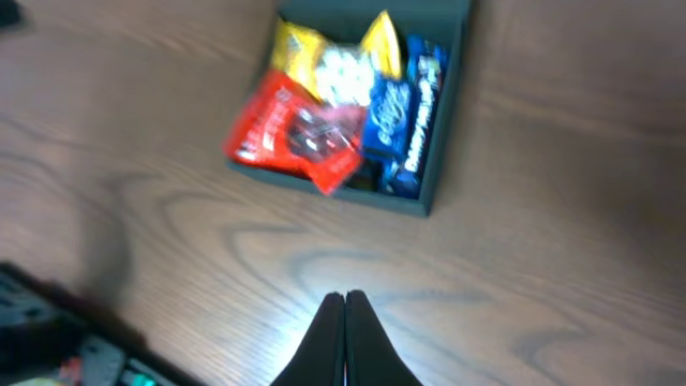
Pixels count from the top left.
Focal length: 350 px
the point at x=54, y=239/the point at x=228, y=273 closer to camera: the point at x=228, y=273
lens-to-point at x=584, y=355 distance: 29.6cm
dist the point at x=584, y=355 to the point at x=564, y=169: 16.6cm
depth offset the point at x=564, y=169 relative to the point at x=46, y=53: -26.8cm
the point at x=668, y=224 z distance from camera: 30.0cm
